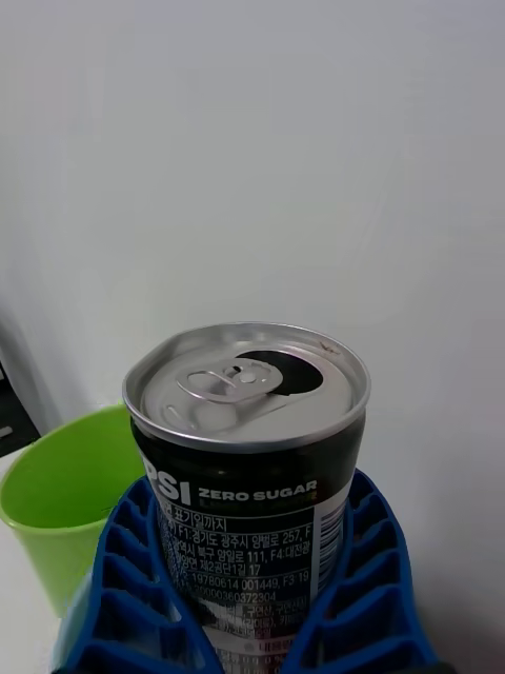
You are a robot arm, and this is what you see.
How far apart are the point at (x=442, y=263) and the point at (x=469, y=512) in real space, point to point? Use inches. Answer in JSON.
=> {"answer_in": 4.7}
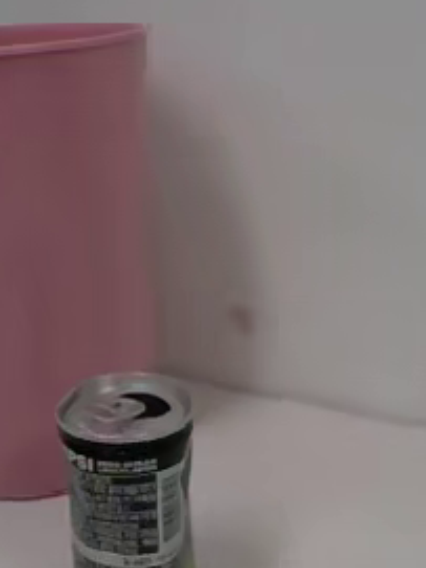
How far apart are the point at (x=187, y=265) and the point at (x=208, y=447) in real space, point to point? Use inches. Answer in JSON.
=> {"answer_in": 4.9}
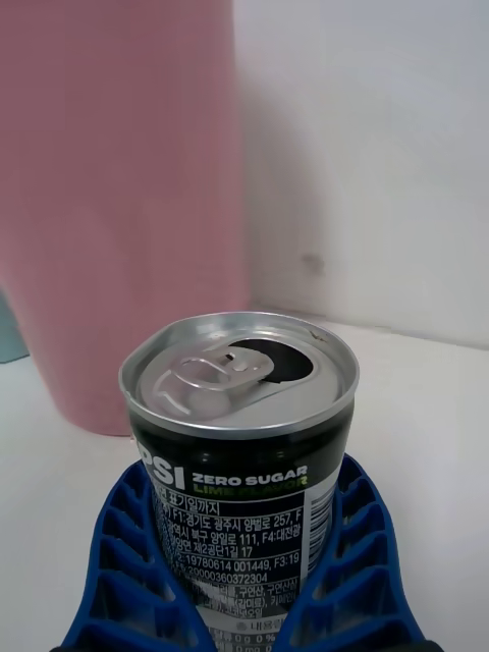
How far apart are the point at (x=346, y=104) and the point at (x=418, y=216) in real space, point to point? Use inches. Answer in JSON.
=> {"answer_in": 3.5}
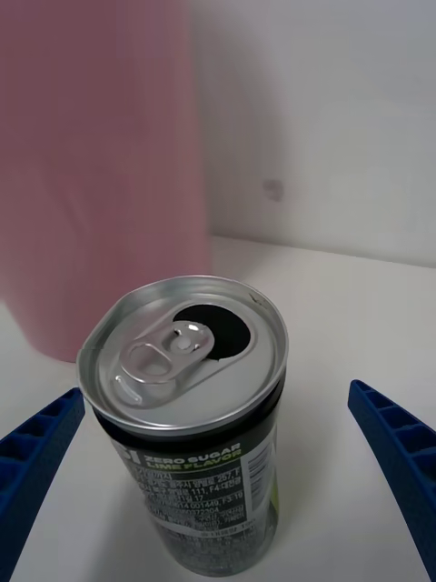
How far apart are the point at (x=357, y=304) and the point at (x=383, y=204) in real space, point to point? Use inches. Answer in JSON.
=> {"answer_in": 3.3}
